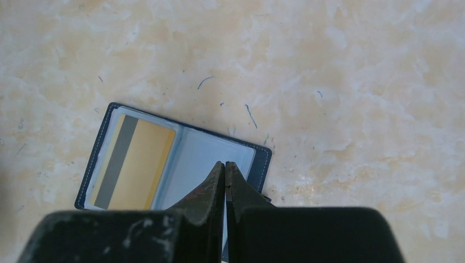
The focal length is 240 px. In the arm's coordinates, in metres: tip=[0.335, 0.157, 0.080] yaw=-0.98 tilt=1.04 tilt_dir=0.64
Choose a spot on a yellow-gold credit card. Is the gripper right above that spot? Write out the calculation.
Yellow-gold credit card: pixel (141, 141)
Going straight down, the gripper lands at: (233, 168)
Offset right in the image ≈ -0.082 m
Offset up in the image ≈ 0.023 m
Image right, in the arm's axes = (cos(yaw), sin(yaw)) = (cos(-0.98), sin(-0.98)) = (0.557, -0.830)
Image up, in the arm's axes = (-sin(yaw), cos(yaw)) = (0.830, 0.557)
Move = offset right × image right + offset up × image up = -0.082 × (0.557, -0.830) + 0.023 × (0.830, 0.557) = (-0.027, 0.081) m
New position = tip + move = (0.335, 0.157) + (-0.027, 0.081) = (0.308, 0.238) m
Length of the move = √((-0.027)² + 0.081²) = 0.085 m
Lined up (within 0.02 m)? 0.085 ≥ 0.02, so no
